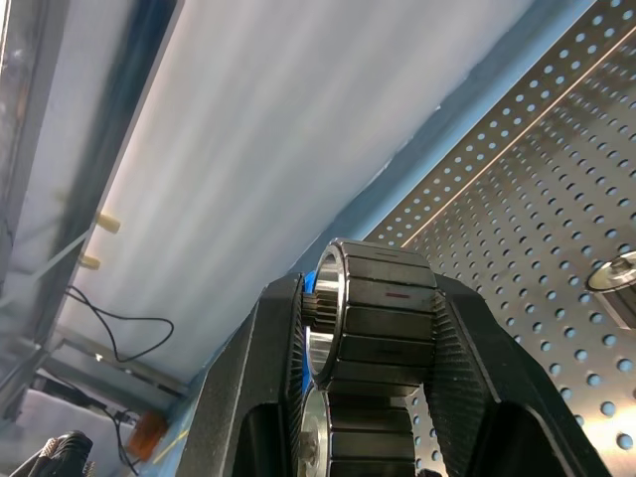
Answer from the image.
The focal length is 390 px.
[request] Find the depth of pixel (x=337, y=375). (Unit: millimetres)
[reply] 84 mm
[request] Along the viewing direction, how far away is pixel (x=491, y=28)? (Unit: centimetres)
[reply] 55.0 cm
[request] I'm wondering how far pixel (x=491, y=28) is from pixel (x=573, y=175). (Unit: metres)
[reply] 0.351 m
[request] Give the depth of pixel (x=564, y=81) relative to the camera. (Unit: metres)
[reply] 0.371 m
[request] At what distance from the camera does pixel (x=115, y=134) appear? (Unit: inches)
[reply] 24.4 in
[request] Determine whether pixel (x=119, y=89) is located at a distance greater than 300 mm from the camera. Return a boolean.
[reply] true
